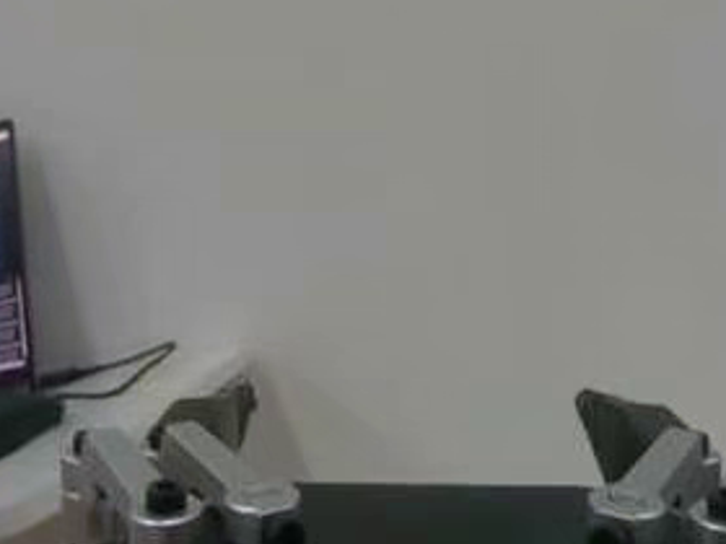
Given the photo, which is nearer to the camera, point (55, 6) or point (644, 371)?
point (644, 371)

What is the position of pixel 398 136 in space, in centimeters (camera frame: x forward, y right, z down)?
(71.4, 3.0, -11.5)

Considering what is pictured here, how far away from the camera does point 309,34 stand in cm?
71.7

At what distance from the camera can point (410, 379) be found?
2.453 feet

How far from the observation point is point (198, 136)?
0.758 m

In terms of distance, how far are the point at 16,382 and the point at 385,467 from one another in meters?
0.333

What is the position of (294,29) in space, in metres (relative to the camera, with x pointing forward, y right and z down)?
(0.719, -0.058, -0.208)

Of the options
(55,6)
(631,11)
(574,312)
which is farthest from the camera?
(55,6)

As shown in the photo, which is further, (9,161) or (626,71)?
(9,161)

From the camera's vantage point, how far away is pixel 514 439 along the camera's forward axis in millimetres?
733

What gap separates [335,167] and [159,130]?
0.168 meters

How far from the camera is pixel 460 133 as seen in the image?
0.700 m

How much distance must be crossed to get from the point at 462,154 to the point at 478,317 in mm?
138

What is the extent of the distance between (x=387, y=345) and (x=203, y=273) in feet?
0.590

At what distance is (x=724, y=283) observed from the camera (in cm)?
66.9

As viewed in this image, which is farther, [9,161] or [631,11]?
[9,161]

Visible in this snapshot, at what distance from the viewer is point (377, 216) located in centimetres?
73.0

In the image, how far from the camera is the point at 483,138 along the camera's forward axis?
0.696m

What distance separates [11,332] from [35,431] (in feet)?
0.655

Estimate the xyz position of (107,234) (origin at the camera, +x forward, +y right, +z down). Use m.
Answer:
(0.797, -0.236, -0.036)

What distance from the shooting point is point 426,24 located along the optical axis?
27.20 inches

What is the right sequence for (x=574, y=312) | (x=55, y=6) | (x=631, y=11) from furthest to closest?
(x=55, y=6) → (x=574, y=312) → (x=631, y=11)

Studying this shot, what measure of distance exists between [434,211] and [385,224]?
0.145ft
